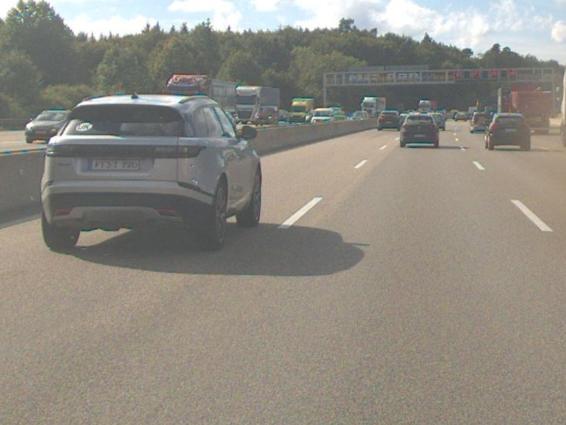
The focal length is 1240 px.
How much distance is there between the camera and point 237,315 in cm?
957

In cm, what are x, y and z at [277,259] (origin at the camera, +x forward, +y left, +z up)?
(1310, 6, -47)

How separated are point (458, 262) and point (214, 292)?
10.2 ft

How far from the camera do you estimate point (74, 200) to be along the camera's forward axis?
1163cm

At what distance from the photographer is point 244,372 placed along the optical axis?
7.57m

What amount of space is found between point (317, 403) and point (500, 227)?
404 inches

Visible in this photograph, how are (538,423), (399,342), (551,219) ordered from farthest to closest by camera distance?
(551,219) > (399,342) > (538,423)

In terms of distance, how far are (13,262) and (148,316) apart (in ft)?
10.7

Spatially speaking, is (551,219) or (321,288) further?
(551,219)

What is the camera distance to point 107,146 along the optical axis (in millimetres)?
11681

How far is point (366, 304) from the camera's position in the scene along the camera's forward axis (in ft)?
33.0

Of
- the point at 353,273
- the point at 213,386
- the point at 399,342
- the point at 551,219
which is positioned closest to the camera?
the point at 213,386

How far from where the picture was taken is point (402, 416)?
6.40 metres

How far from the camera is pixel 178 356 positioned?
806cm

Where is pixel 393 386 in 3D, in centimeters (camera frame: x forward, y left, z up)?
(712, -63, -94)

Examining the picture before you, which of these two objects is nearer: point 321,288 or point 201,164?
point 321,288

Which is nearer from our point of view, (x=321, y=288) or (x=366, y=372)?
(x=366, y=372)

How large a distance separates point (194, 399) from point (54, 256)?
7.05 meters

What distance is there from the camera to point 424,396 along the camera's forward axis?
6821mm

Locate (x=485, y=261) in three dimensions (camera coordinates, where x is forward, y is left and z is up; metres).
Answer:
(12.80, -2.10, -0.49)

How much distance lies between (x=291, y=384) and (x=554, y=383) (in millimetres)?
1512

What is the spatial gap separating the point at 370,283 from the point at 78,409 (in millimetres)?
4945

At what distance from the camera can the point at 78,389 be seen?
23.5ft
